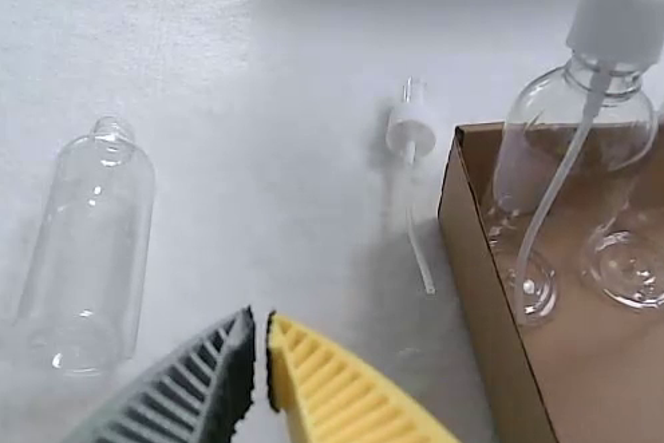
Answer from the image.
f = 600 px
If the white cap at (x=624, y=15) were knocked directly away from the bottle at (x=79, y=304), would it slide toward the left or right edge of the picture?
right
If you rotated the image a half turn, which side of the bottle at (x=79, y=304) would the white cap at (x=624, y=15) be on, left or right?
left
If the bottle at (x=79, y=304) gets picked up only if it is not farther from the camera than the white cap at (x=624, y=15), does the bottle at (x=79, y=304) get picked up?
no
